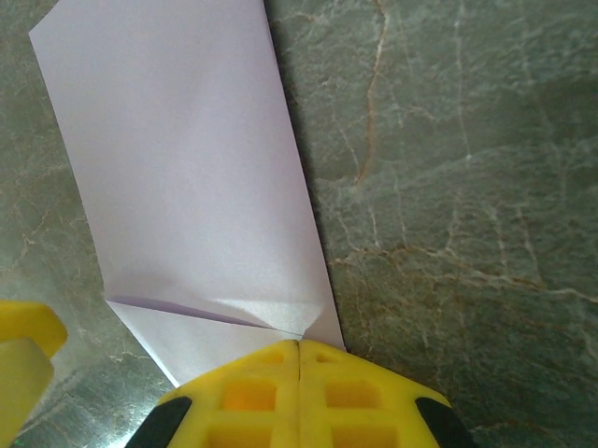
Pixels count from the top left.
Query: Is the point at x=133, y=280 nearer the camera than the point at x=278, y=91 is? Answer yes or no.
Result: No
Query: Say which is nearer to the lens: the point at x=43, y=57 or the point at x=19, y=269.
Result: The point at x=43, y=57
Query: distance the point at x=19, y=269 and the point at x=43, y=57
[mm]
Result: 121 millimeters
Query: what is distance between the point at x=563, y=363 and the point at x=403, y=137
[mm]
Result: 47 millimeters
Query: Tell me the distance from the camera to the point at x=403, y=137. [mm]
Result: 65 millimeters
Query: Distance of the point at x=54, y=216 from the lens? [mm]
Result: 151 millimeters
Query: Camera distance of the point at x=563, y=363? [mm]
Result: 60 millimeters
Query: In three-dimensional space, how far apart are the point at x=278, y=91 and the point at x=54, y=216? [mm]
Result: 126 millimeters
